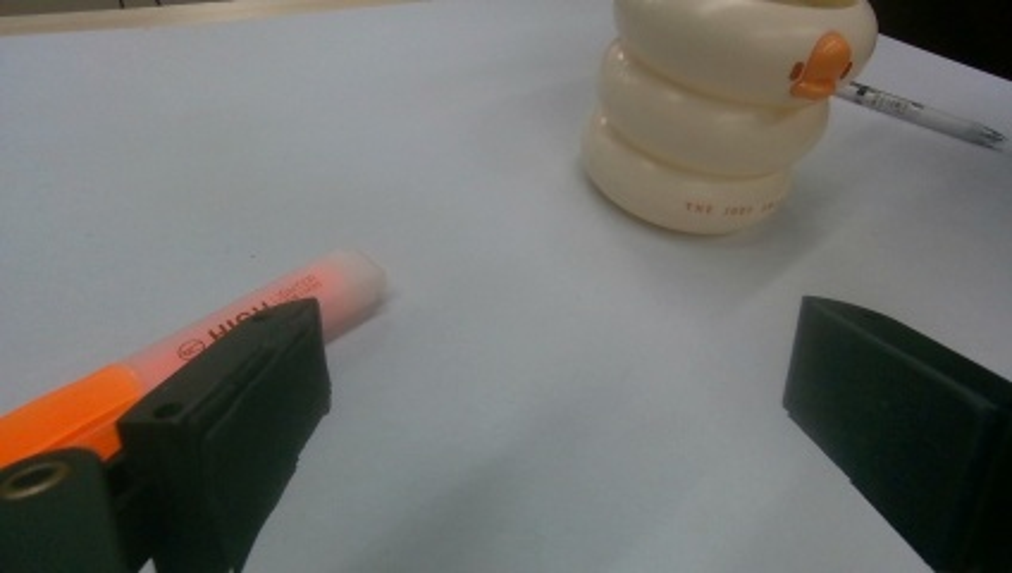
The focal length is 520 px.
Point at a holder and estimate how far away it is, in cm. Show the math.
Position in the image: (717, 118)
Opposite edges: (590, 116), (829, 116)
Size in pixels = 829 - 590 = 239 px
Real size: about 9.8 cm
Depth = focal length * real size / size in pixels = 520 * 9.8 / 239 = 21.3 cm
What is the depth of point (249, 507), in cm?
6.6
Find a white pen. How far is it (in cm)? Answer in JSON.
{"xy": [920, 113], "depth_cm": 36.4}
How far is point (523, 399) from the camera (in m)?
0.17
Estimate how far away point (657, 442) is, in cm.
16.3
